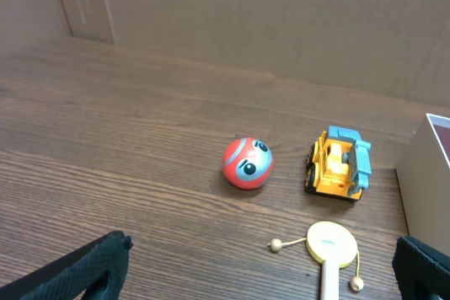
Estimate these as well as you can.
The sideways correction needed to align the end effector with the yellow toy truck is 8.0 cm right.
The fingertips would come level with the yellow toy truck after a forward move of 17.7 cm.
